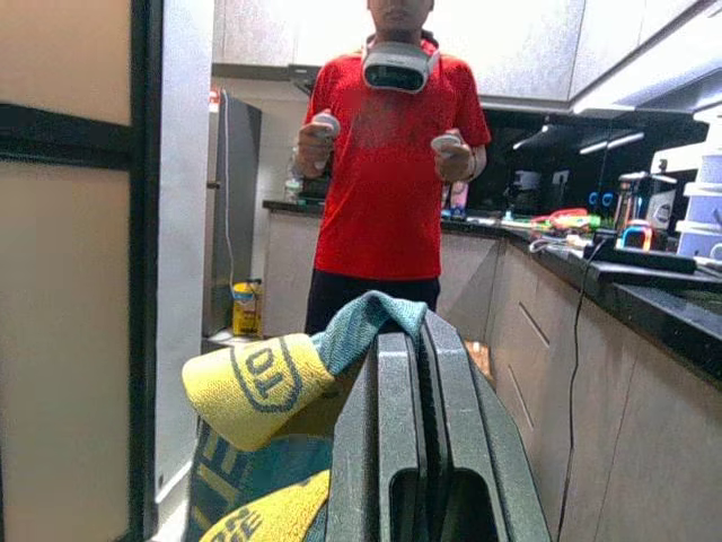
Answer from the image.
Seen from the camera, pixel (341, 524) lies at a depth of 6.4 cm.
Checking pixel (134, 156) against pixel (389, 466), the one with less depth is pixel (389, 466).
In camera coordinates, pixel (591, 382) has a depth of 84.0 cm.
Of pixel (421, 358) and pixel (199, 78), the one sitting further away is pixel (199, 78).
The photo places pixel (602, 298) at a depth of 82.6 cm.
Between pixel (341, 524) and pixel (389, 466), the distance is 1.0 cm.
